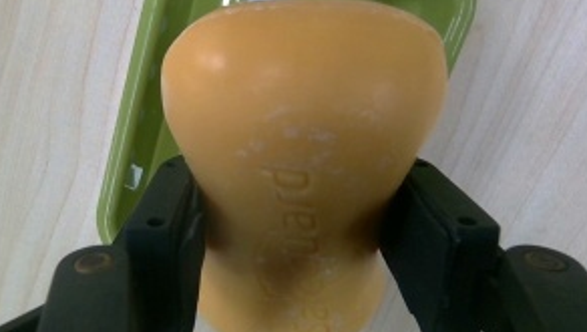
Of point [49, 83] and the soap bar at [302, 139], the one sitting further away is point [49, 83].
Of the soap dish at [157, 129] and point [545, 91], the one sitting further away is point [545, 91].
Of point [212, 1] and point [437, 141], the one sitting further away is point [437, 141].
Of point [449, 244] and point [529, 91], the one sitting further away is point [529, 91].
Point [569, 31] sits 163 millimetres from the camera.
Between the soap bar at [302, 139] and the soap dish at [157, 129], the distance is 89 millimetres.
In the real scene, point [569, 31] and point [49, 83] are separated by 192 millimetres, point to point.
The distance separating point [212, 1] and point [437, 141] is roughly 98 millimetres.
